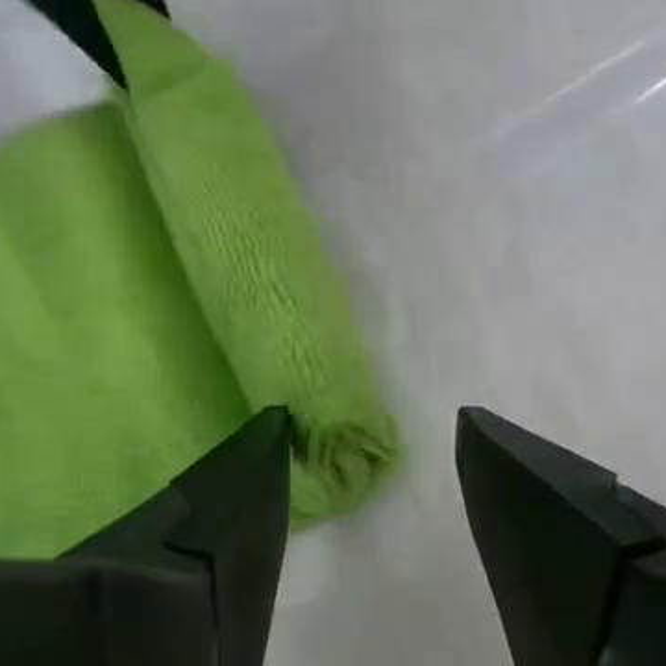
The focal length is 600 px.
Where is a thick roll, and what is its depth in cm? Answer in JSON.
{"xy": [256, 278], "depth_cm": 13.4}
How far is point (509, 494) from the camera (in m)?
0.087
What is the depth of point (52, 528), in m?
0.150
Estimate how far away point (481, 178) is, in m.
0.164
